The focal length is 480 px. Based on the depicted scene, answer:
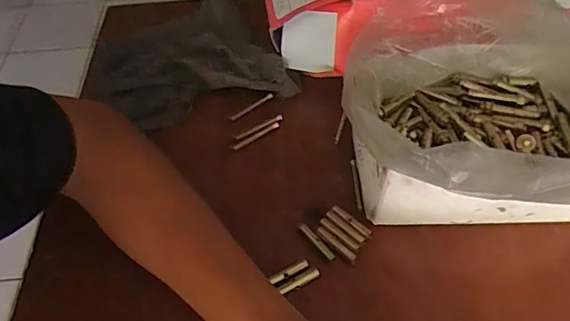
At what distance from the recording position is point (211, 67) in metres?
0.447

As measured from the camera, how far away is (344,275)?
0.346m

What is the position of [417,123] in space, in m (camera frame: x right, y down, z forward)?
(0.111, -0.031, 0.397)

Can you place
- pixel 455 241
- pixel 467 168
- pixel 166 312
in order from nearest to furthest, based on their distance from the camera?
1. pixel 467 168
2. pixel 166 312
3. pixel 455 241

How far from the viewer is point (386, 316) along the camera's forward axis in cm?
33.2

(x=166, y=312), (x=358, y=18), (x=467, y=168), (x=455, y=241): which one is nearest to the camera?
(x=467, y=168)

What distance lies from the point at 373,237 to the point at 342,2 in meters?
0.197

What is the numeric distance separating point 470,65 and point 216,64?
0.742 ft

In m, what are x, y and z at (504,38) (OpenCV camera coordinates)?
(0.179, -0.100, 0.390)

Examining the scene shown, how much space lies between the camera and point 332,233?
360 mm

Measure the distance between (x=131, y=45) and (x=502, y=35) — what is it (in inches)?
13.65

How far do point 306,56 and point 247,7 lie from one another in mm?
129

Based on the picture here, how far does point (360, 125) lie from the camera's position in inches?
12.71

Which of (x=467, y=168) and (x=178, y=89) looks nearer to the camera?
(x=467, y=168)

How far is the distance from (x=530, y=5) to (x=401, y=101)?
119mm

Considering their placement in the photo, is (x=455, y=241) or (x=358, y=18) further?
(x=358, y=18)

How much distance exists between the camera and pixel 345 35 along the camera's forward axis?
420mm

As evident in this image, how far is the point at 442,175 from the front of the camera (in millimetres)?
290

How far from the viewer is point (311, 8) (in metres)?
0.408

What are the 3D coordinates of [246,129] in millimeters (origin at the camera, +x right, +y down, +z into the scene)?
(-34, -28, 426)

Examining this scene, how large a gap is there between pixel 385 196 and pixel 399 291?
6.9cm

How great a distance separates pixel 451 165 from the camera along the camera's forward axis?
11.28 inches
